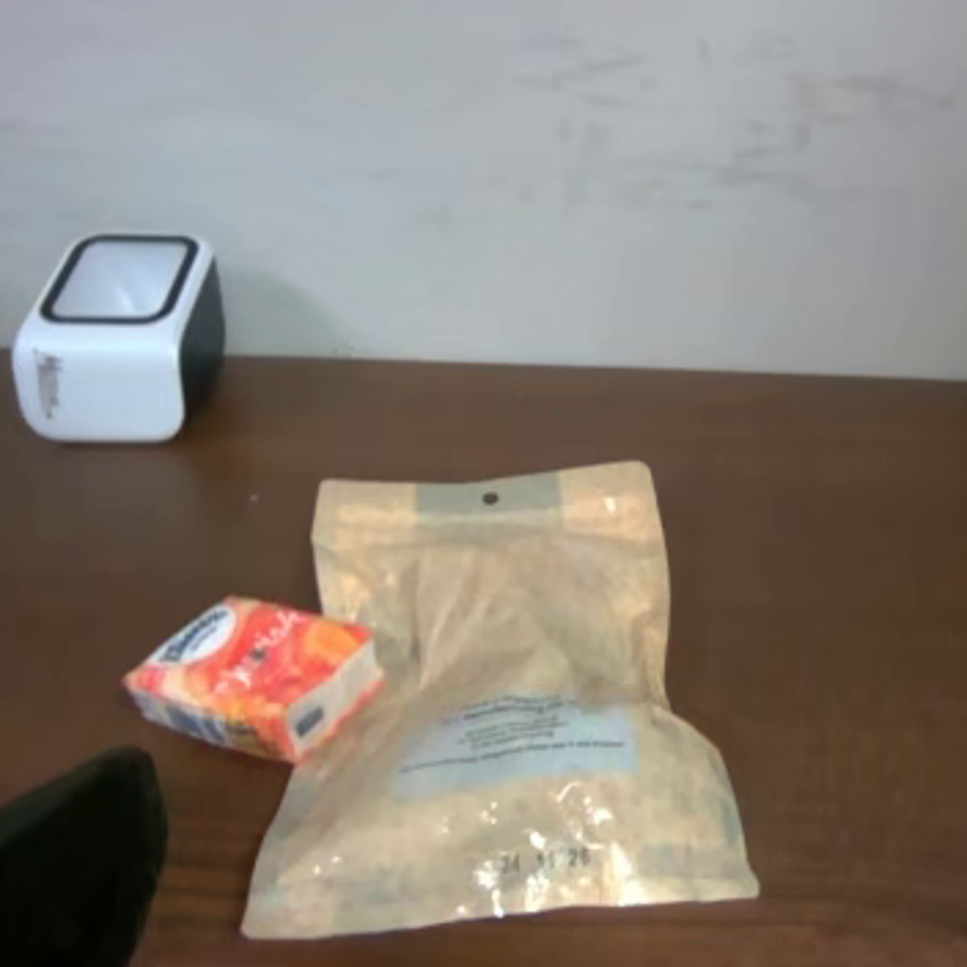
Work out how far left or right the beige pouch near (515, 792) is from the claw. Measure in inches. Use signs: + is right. -0.9
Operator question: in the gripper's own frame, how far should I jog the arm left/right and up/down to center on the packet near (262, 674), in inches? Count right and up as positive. -4.4, -4.6
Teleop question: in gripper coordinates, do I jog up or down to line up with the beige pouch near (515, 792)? down
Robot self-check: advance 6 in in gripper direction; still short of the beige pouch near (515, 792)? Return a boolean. false
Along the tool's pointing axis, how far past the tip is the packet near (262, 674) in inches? 6.8
